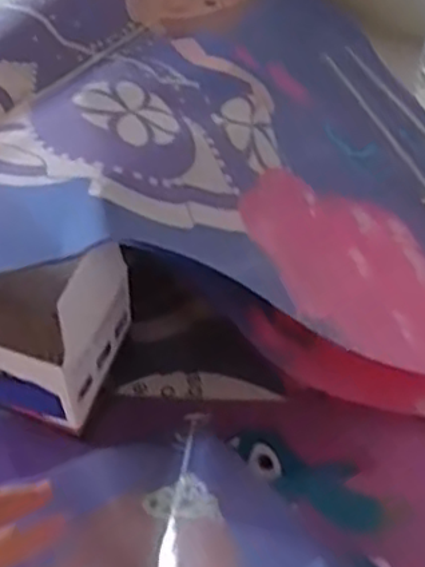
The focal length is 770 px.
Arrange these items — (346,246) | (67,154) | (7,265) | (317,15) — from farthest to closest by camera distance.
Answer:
1. (317,15)
2. (346,246)
3. (67,154)
4. (7,265)

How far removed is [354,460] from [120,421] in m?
0.152

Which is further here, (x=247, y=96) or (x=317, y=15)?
(x=317, y=15)

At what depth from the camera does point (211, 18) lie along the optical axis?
640 mm

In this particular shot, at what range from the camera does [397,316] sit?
0.511 m

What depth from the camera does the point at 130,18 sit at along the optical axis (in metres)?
0.626

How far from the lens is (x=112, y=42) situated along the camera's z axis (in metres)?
0.599

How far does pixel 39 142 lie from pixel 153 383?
0.179m

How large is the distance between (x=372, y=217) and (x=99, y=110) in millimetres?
208

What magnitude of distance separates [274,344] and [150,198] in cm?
12.3

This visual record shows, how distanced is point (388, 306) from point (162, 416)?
0.166 meters

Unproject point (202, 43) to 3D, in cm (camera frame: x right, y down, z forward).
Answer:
(-0.8, -18.9, 59.1)

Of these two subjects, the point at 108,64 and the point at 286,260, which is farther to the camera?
the point at 108,64

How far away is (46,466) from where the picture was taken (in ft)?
1.614

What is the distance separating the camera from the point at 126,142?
0.484 metres

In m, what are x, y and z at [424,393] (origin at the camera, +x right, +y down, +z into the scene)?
(0.134, 0.069, 0.501)

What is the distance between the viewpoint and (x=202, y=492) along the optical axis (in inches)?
18.58

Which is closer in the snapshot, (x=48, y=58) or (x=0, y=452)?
(x=0, y=452)

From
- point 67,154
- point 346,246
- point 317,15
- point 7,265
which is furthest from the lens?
point 317,15

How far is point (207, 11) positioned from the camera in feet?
2.116

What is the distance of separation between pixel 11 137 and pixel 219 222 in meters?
0.149

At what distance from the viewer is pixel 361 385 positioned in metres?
0.504

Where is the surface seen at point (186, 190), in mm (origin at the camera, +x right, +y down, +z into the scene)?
(-16, -57, 469)
